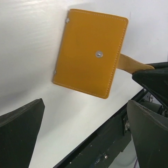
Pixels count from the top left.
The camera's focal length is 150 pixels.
Operator: What's the z-distance of the spot at pixel (22, 158) from the camera?
Robot: About 11 cm
Operator: What's the z-distance of the snap stud at (99, 54) from the camera?
Robot: About 19 cm
Operator: Could you estimate how far the spot at pixel (50, 128) is from the camera?
Robot: About 23 cm
